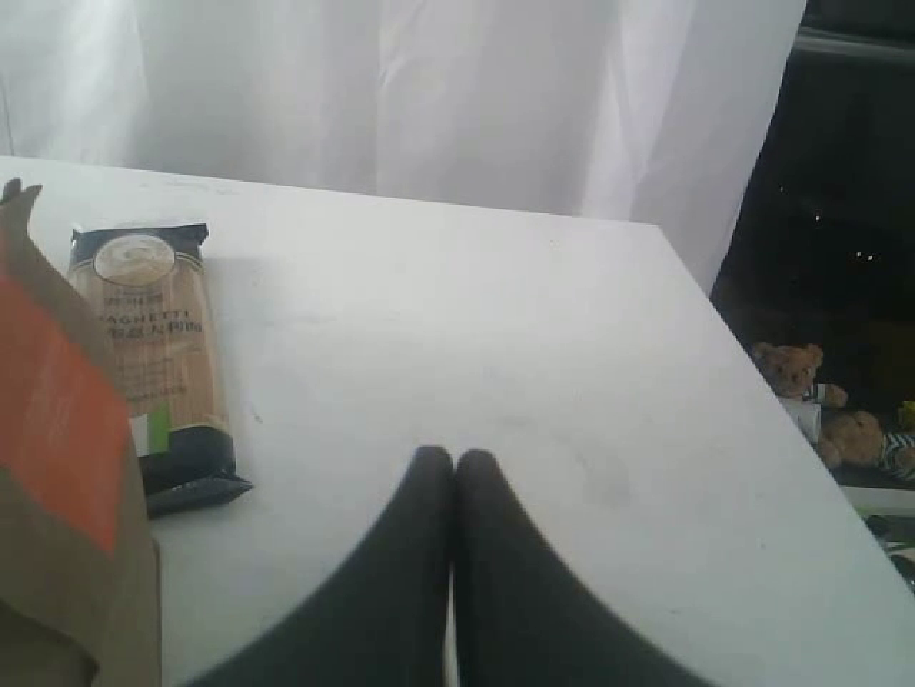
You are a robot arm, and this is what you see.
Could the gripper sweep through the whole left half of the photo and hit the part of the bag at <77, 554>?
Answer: yes
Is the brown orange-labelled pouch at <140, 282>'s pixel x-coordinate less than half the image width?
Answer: yes
